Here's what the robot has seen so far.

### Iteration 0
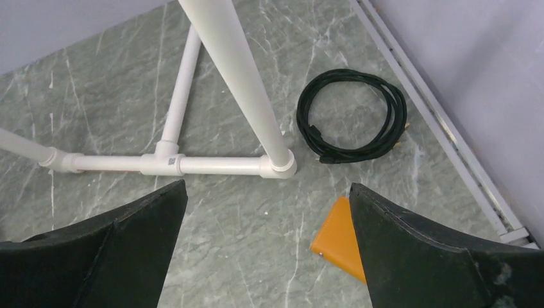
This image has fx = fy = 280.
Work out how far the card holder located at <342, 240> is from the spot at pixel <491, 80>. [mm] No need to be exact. Roughly 256 mm
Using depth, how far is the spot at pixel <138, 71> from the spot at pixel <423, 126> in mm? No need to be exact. Roughly 506 mm
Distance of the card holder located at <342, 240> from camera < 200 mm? No
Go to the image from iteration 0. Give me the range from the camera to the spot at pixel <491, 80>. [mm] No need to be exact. Roughly 320 mm

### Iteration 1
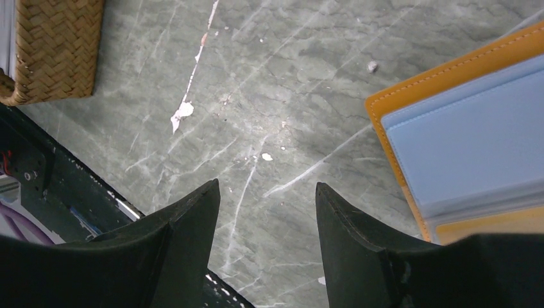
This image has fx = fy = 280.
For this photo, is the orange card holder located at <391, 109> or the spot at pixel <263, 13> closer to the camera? The orange card holder located at <391, 109>
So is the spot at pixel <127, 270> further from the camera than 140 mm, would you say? No

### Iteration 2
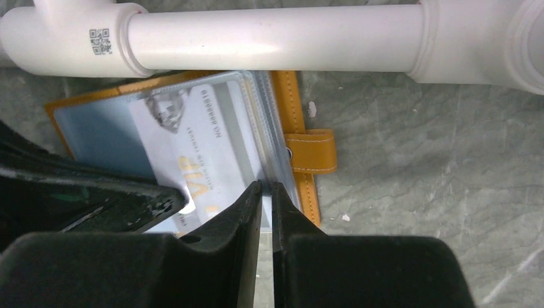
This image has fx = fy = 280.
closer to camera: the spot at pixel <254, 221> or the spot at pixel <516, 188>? The spot at pixel <254, 221>
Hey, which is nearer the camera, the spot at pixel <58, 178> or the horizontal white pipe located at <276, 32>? The horizontal white pipe located at <276, 32>
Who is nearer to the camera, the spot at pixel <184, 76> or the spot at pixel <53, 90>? The spot at pixel <184, 76>
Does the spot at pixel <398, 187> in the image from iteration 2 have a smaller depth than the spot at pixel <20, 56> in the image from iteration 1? Yes

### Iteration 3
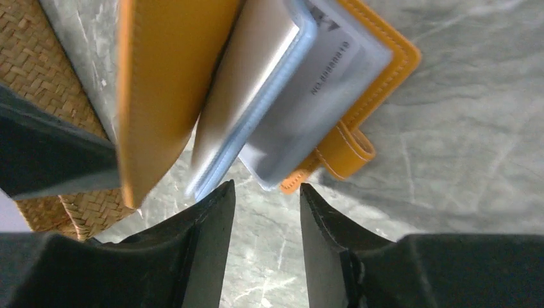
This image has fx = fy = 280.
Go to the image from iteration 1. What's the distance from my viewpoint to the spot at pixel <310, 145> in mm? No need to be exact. Roughly 194 mm
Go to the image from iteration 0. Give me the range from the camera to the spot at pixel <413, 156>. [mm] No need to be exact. Roughly 381 mm
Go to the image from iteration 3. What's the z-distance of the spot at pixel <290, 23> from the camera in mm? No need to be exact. Roughly 77 mm
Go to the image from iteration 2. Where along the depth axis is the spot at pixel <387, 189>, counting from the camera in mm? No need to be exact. Roughly 154 mm
